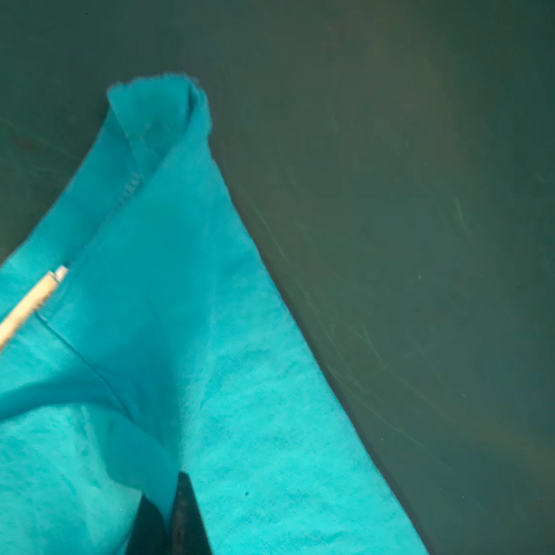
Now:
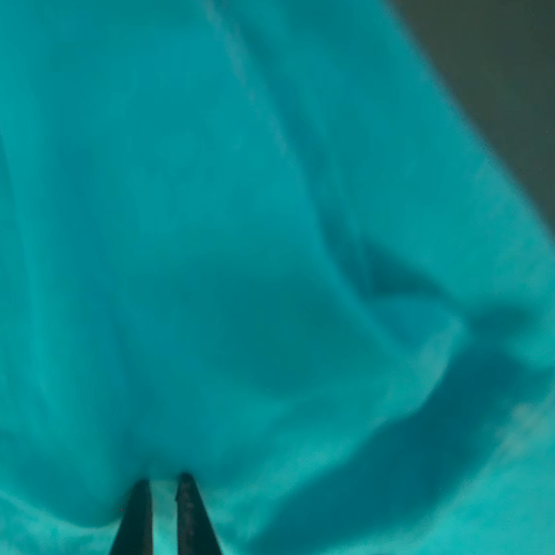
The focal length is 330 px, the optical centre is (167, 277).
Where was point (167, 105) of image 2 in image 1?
[226, 317]
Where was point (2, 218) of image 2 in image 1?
[127, 363]
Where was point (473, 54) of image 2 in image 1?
[364, 310]
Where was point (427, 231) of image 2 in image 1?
[331, 388]
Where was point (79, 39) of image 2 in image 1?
[194, 285]
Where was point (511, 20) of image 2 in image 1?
[381, 298]
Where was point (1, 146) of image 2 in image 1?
[139, 327]
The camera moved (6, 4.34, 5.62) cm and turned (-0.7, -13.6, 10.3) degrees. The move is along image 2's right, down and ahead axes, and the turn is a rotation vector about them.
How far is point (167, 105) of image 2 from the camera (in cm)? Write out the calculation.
In image 1: (226, 317)
Lens distortion: small, but non-square pixels can throw off triangulation
Depth by eye ≈ 7.5 cm
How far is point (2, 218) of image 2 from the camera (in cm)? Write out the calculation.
In image 1: (127, 363)
Lens distortion: small
Without the rotation = (127, 363) rotated by (0.7, 13.6, -10.3) degrees = (221, 358)
Disparity in x = 221 - 2 = 219 px
Pixels from centre = 221 - 167 = 54 px
Depth = (focal length · move right - pixels from centre · move ahead) / disparity = (330 · 6 - 54 · 5.62) / 219 = (1980 - 303.48) / 219 = 1676.52 / 219 = 7.7 cm
